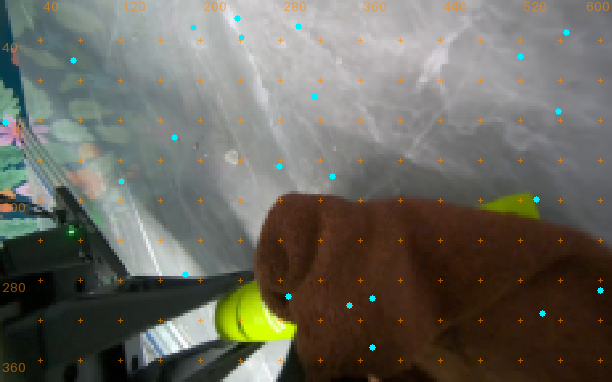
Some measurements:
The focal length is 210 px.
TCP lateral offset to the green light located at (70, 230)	Left: 34cm
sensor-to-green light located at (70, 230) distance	30cm
